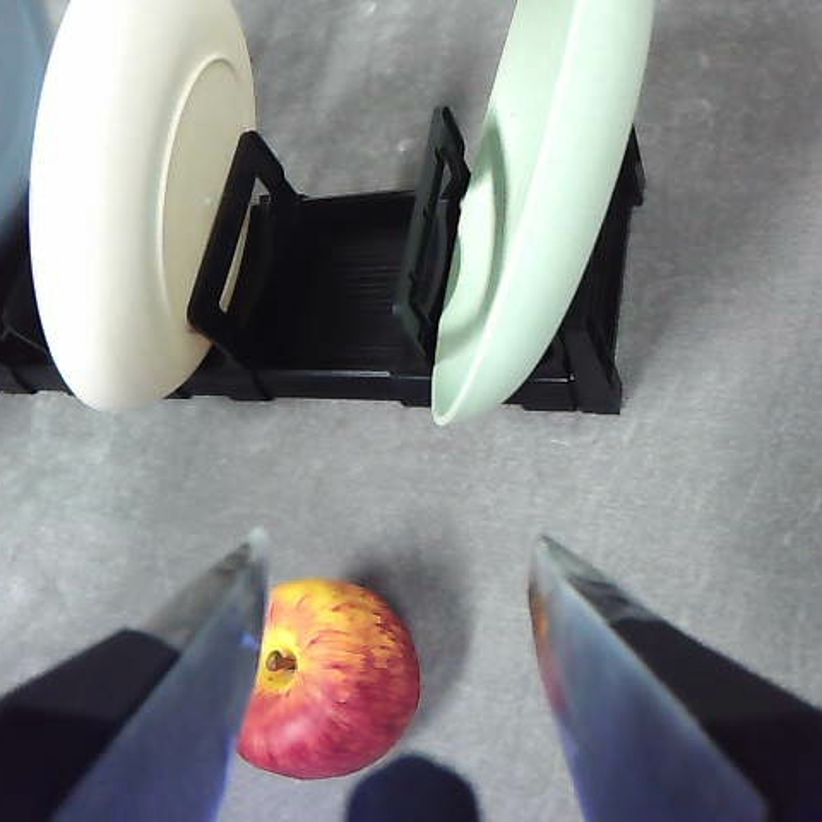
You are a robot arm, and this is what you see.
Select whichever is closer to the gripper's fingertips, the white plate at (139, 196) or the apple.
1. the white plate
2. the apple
2.
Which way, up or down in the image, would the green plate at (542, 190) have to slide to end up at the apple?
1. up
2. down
2.
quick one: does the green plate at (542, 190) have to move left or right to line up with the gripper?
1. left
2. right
1.
